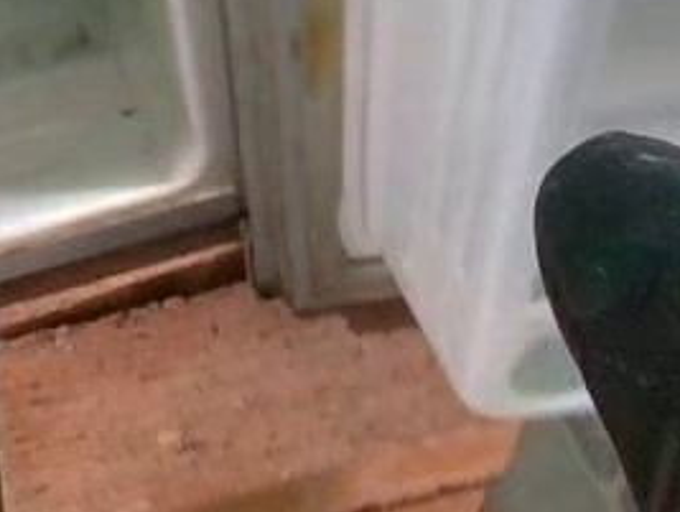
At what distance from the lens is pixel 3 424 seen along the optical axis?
0.40m

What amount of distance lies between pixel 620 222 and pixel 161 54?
0.33 m

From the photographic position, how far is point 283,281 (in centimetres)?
39.9

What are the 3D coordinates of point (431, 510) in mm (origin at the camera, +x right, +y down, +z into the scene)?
(36, 107, 467)

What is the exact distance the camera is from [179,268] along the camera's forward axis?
436 millimetres

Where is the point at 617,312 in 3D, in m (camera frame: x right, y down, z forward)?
(0.022, 0.004, 0.089)

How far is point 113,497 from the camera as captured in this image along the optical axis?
39.2cm

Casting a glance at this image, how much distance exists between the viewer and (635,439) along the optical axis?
0.295 ft

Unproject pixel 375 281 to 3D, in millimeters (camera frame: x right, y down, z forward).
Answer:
(11, 9, 387)

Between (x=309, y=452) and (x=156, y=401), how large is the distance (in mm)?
63

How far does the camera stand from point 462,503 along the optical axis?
470mm

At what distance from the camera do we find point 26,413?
1.331 feet

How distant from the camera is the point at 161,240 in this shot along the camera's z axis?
1.408 feet

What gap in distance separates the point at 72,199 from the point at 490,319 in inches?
7.73

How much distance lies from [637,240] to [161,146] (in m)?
0.34

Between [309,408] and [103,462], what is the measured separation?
3.22 inches

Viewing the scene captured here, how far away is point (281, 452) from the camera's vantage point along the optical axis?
403 millimetres
